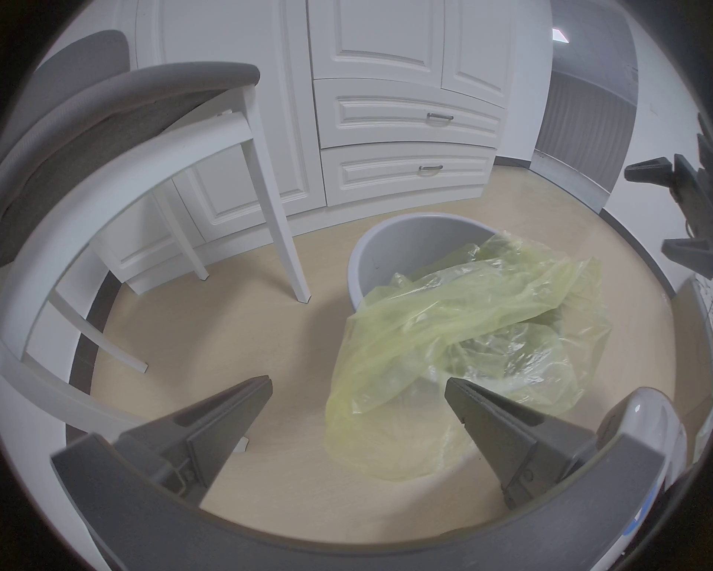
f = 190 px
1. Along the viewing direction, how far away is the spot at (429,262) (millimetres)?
290
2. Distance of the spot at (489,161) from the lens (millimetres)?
667
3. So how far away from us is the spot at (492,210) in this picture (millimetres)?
752
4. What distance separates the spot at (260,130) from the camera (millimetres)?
192
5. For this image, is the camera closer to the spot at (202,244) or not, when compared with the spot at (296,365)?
no
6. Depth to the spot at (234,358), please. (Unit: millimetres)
358
